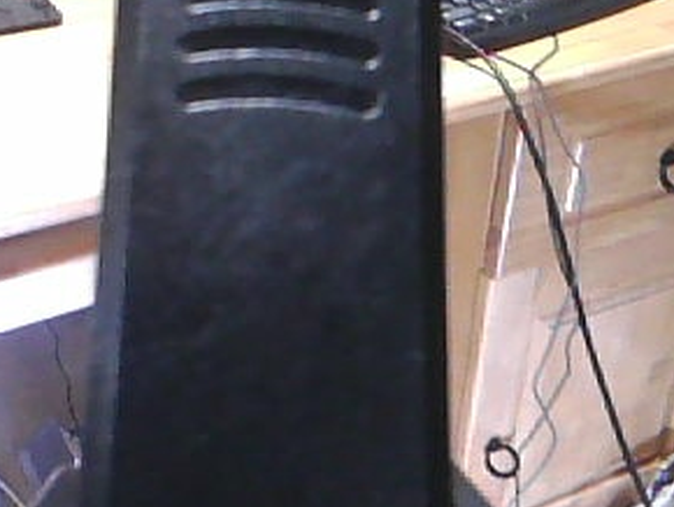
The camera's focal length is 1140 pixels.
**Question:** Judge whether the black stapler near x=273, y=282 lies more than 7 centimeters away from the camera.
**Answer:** Yes

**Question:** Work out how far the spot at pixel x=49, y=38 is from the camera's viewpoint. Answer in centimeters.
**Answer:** 100.7 centimeters

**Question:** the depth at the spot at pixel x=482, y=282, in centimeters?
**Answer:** 113.0 centimeters

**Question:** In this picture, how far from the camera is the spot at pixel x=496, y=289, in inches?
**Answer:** 44.0 inches

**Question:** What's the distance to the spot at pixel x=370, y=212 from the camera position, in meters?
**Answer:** 0.108 meters

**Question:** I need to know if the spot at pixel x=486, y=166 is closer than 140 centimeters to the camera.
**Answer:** Yes

